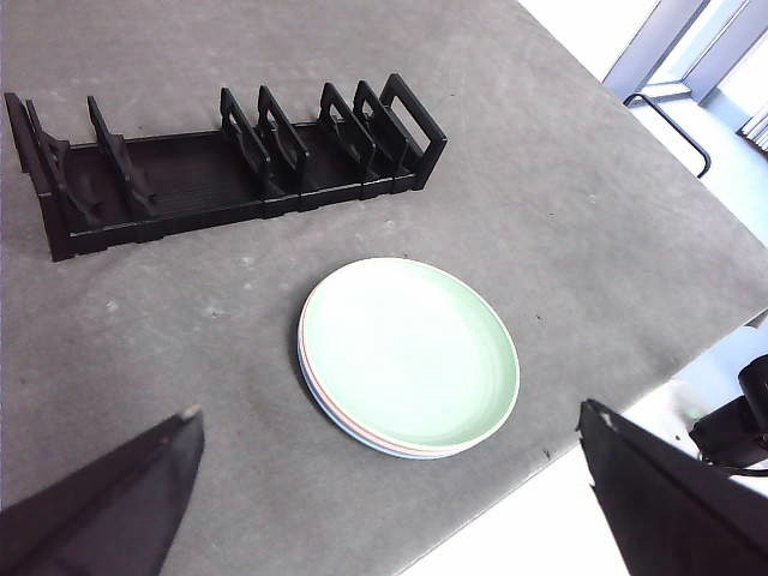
1. Left of the end effector or right of it, where's the green plate at (412, 354)? Reply in plain English.
Right, judging by the image.
2. what is distance of the green plate at (412, 354) to the camera
Report lengths in centimeters. No need to be exact. Reply in plain English.
Approximately 52 cm.
